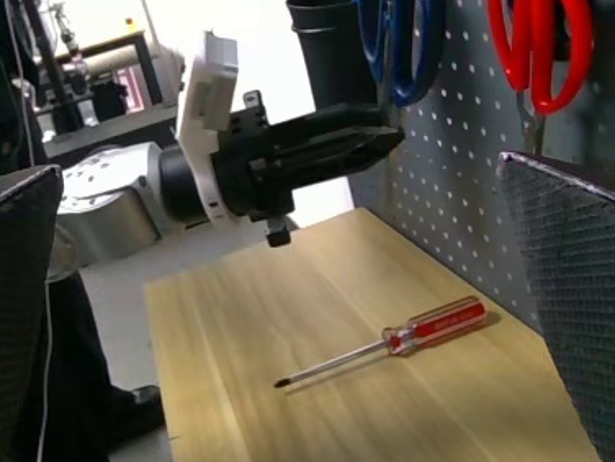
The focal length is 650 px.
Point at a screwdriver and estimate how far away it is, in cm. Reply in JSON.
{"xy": [448, 321], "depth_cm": 51.5}
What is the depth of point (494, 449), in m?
0.390
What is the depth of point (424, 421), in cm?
42.9
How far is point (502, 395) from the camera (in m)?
0.432
